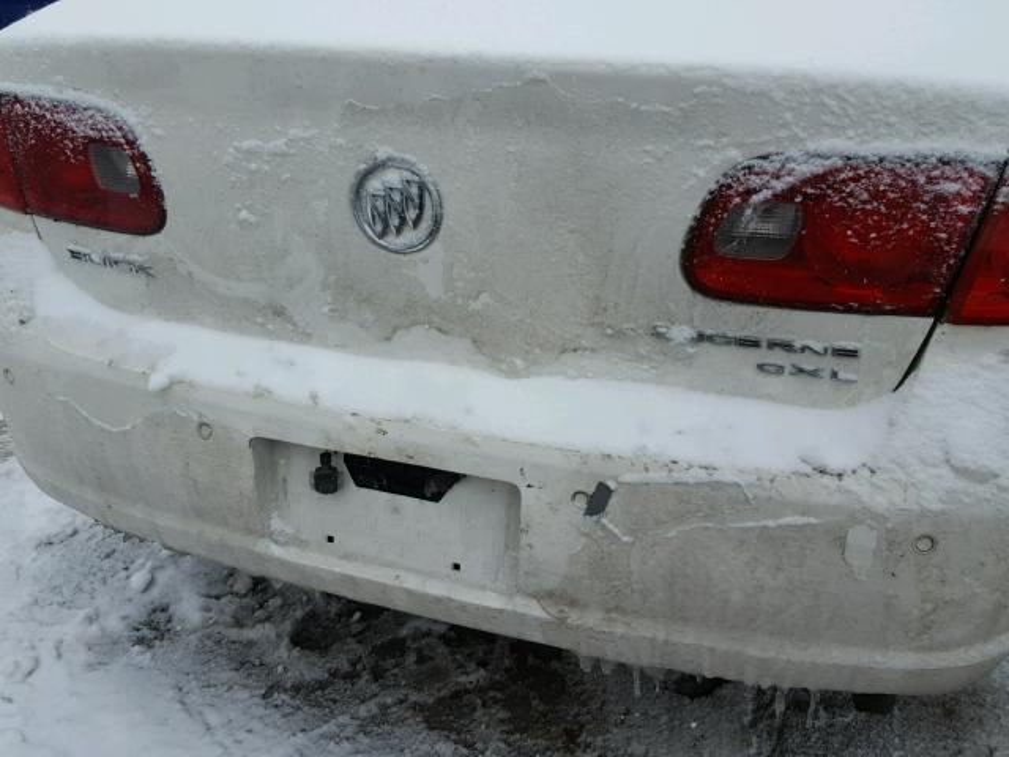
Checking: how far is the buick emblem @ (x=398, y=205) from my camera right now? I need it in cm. ~173.4 cm.
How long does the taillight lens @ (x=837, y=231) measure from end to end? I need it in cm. ~33.8 cm.
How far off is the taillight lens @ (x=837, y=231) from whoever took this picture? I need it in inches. ~63.7 in.
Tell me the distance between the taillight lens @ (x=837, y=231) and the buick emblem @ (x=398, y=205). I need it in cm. ~53.3 cm.
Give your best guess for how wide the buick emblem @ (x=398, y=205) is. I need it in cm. ~12.2 cm.
